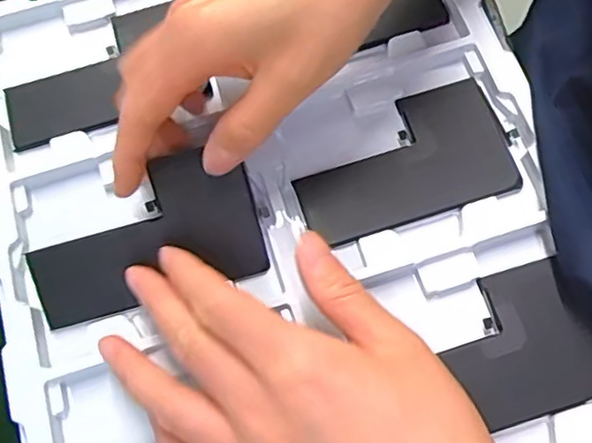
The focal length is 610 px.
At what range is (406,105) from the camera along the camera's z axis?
31.7 cm

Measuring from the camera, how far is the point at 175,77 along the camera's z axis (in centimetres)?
24.0

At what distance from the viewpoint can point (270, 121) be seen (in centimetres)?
25.2

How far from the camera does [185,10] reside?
0.767 ft

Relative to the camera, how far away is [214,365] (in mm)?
230

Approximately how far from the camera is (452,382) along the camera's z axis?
218 millimetres

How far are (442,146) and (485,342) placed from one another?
98mm

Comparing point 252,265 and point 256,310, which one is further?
point 252,265

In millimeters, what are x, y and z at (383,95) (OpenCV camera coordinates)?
(46, -66, 320)

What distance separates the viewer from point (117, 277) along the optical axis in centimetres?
29.0

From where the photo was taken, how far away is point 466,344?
276mm

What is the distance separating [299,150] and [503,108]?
0.349ft

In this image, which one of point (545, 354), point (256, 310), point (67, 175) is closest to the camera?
point (256, 310)

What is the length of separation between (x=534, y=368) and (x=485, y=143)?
0.11 meters

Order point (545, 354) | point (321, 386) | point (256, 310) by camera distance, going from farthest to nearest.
point (545, 354) → point (256, 310) → point (321, 386)

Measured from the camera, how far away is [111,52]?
1.107ft

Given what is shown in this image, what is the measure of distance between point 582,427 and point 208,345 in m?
0.16

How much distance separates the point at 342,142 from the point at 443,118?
0.172ft

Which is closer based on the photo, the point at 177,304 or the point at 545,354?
the point at 177,304

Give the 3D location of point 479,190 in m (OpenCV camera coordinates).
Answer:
(0.089, -0.015, 0.299)

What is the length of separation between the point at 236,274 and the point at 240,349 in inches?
2.87

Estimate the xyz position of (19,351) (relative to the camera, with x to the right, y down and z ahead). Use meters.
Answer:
(-0.125, 0.059, 0.278)

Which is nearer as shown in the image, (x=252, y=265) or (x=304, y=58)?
(x=304, y=58)
